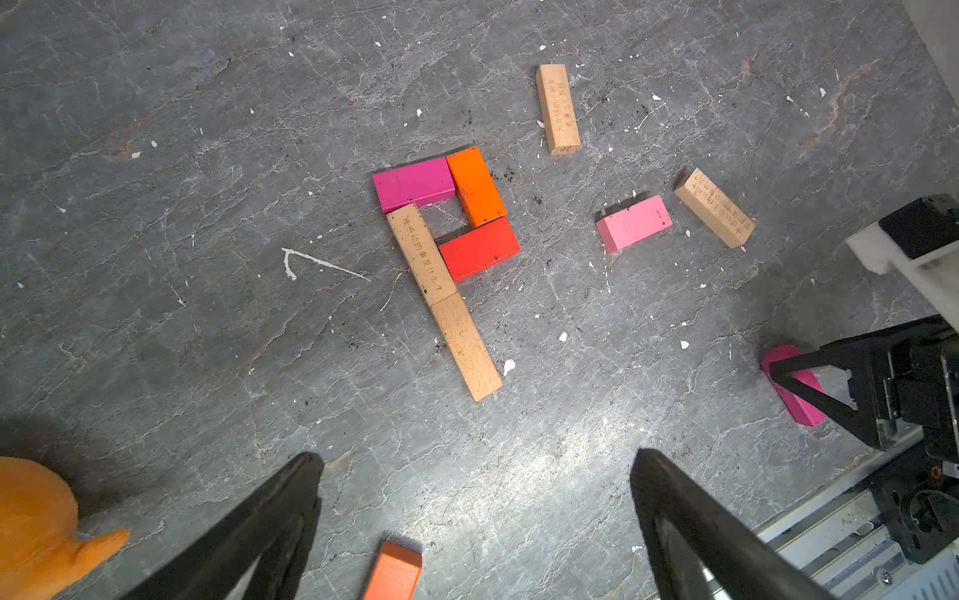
How far away does the red block located at (484,246) sit from the point where this was shot in cm?

26.6

Grasp planning: width of the red block located at (484,246) in cm?

2.9

Not the pixel distance, the real one: how far is the red block located at (484,246) from the tan block located at (711,205) in cm?

21.5

